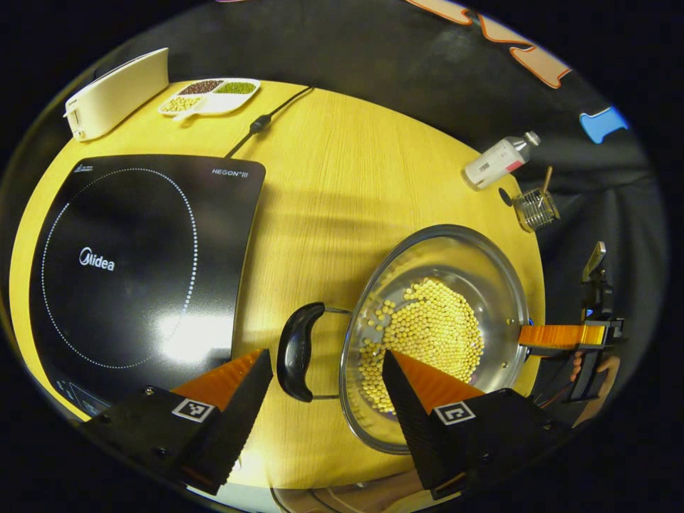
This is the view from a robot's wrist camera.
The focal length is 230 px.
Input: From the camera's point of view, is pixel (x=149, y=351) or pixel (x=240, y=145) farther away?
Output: Of pixel (x=240, y=145) and pixel (x=149, y=351), the one with the larger depth is pixel (x=240, y=145).
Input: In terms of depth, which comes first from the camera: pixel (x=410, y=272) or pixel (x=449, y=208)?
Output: In the depth comparison of pixel (x=410, y=272) and pixel (x=449, y=208), the closer one is pixel (x=410, y=272).
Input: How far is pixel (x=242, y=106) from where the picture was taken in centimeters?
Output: The depth of pixel (x=242, y=106) is 25.8 cm.
